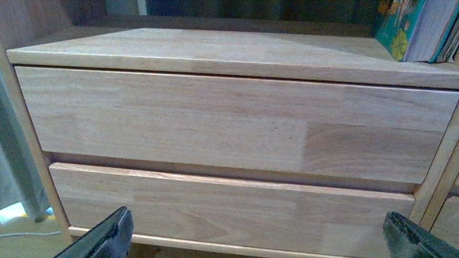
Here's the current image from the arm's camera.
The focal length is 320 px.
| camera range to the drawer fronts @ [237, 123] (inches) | 16.0 |
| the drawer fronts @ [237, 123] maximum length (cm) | 54.4 |
